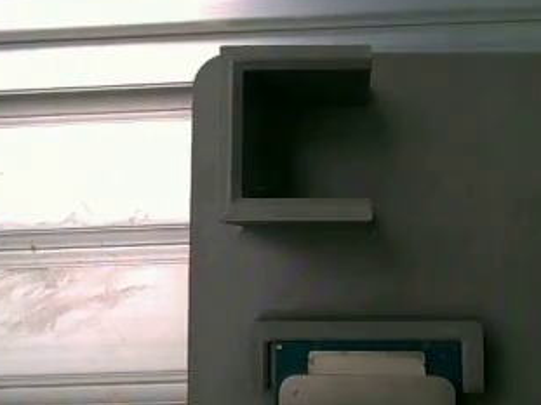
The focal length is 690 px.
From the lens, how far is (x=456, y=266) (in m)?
0.179

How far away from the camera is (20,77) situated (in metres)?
0.204

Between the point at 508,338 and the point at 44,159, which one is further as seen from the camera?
the point at 44,159

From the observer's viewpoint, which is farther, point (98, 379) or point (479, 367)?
point (98, 379)

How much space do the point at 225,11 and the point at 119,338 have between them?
96 mm

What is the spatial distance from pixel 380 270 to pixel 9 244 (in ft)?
0.342

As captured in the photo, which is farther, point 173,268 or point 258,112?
point 173,268

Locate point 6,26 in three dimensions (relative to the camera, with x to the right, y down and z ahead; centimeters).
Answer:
(-7.6, -5.1, 20.5)

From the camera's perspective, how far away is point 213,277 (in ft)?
0.612

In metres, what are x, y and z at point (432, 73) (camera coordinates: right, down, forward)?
(0.044, -0.035, 0.184)

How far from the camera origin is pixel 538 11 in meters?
0.188

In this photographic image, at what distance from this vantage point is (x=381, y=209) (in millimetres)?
183

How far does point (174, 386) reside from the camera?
0.633 feet

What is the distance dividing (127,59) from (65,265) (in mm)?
60

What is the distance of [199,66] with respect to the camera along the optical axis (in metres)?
0.197

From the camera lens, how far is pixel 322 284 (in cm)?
18.3

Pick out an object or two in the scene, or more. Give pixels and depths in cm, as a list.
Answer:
- tabletop slats [61, 171]: 20.0 cm
- tray [529, 258]: 17.7 cm

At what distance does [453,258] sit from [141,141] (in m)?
0.092
